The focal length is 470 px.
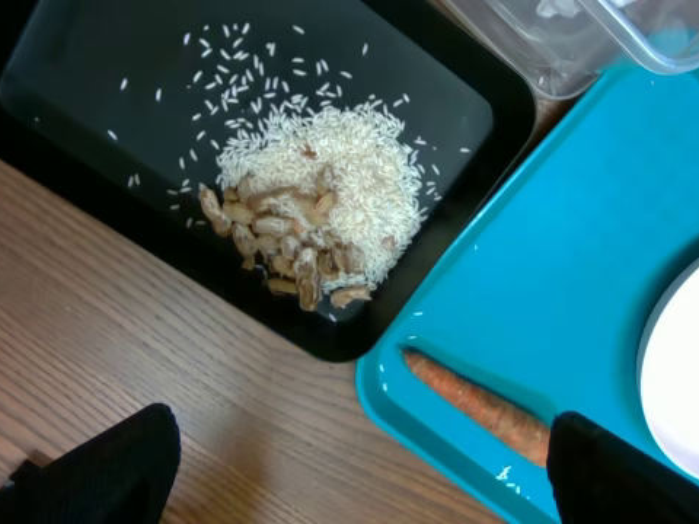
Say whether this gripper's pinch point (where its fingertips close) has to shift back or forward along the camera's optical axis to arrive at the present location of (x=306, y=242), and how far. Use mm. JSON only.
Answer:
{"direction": "forward", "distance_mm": 187}

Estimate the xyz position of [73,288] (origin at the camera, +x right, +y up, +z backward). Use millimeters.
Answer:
(-174, -17, -302)

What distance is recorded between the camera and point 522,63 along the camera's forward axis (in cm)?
26.7

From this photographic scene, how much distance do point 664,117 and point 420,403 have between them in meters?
0.237

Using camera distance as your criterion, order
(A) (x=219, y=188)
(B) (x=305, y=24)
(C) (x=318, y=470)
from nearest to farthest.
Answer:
(B) (x=305, y=24) < (A) (x=219, y=188) < (C) (x=318, y=470)

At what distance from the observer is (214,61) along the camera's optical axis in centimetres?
26.9

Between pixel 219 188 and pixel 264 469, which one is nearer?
pixel 219 188

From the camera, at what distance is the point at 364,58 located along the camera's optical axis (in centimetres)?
26.9

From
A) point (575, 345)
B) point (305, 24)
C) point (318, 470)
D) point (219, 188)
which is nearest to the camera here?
point (305, 24)

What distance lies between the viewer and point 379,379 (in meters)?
0.316

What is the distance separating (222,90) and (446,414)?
0.251 meters

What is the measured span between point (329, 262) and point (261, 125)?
0.089 meters

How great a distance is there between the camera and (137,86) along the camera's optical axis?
272 millimetres

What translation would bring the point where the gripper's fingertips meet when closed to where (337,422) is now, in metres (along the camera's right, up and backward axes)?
(-0.011, -0.077, -0.229)

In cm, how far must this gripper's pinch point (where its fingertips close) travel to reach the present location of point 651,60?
17.7

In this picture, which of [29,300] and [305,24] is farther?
[29,300]

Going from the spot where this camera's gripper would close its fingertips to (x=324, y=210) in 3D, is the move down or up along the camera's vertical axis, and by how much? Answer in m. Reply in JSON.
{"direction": "up", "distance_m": 0.063}

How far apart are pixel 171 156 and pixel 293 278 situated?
4.00 inches

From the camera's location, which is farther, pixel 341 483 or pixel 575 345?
pixel 341 483

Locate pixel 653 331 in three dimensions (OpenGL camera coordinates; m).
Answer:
(0.197, -0.045, -0.298)

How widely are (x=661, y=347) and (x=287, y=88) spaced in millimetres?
291

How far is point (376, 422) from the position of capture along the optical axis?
31.0 cm

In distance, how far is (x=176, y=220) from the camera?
0.952 feet

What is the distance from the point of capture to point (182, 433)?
0.326 meters

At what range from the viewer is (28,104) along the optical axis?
275mm

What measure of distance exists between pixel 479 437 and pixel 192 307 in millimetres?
214

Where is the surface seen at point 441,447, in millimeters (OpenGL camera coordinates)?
(65, -129, -326)
